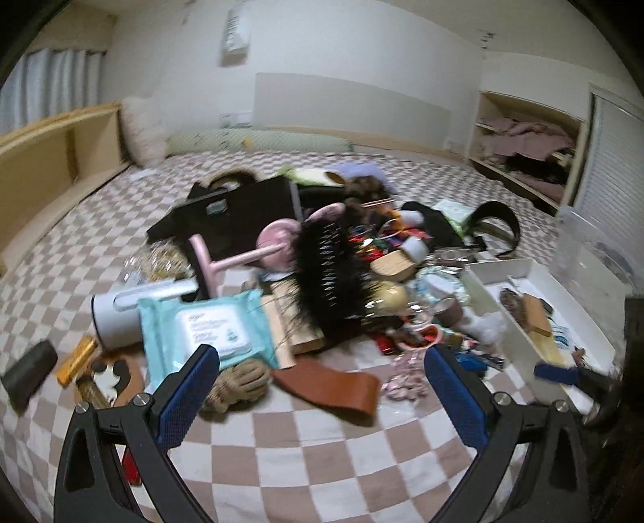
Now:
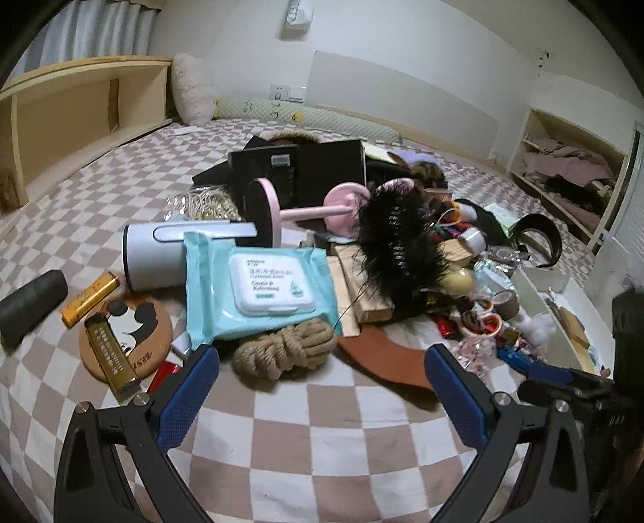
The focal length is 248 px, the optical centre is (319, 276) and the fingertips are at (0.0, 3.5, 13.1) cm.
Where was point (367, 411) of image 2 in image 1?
[305, 431]
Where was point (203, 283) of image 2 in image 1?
[158, 340]
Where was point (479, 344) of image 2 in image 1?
[415, 358]
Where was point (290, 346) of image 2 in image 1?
[229, 385]
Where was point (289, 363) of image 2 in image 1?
[232, 398]
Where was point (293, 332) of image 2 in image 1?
[232, 372]
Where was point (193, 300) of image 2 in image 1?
[152, 356]
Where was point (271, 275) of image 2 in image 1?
[210, 326]
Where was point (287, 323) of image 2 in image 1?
[227, 365]
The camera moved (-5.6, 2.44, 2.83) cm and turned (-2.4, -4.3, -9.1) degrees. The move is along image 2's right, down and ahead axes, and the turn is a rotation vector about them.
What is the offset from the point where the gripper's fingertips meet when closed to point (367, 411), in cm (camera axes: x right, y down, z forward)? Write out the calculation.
Match in image 1: (305, 431)
Lens distortion: too large to triangulate
Depth ≈ 16.6 cm
Right of the camera ≈ 3.7 cm
Down from the camera ≈ 10.3 cm
Offset = (right, down, depth) - fingertips = (3.7, 10.3, 16.6) - (0.0, 3.5, 13.1) = (3.7, 6.8, 3.5) cm
Would closing now pinch that exact spot? no
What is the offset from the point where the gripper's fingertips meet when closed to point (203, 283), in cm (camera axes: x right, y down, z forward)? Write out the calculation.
Match in image 1: (158, 340)
Lens distortion: too large to triangulate
Depth ≈ 17.1 cm
Right of the camera ≈ -8.7 cm
Down from the camera ≈ 0.5 cm
Offset = (right, down, depth) - fingertips = (-8.7, 0.5, 17.1) - (0.0, 3.5, 13.1) = (-8.7, -3.0, 4.0) cm
Would closing now pinch that exact spot? no
